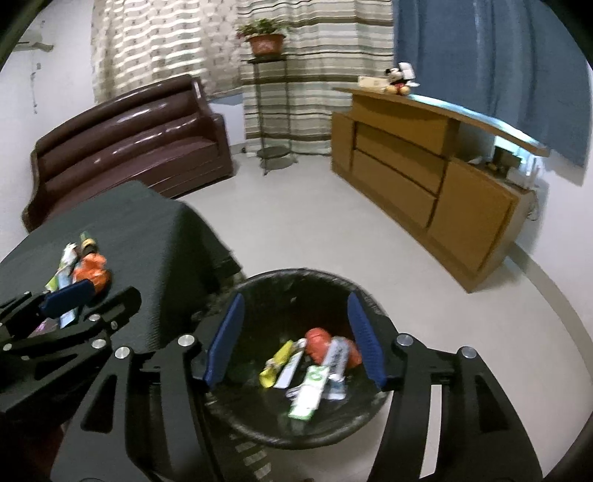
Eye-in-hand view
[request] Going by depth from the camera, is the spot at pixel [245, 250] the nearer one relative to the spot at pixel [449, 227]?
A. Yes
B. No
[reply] B. No
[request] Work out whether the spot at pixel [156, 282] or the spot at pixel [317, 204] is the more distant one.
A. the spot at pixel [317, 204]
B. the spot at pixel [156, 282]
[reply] A. the spot at pixel [317, 204]
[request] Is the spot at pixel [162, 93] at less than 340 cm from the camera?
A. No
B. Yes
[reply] B. Yes
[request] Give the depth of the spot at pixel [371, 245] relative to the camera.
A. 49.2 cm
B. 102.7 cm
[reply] B. 102.7 cm
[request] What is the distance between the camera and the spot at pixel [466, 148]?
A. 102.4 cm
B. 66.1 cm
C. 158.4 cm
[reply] B. 66.1 cm
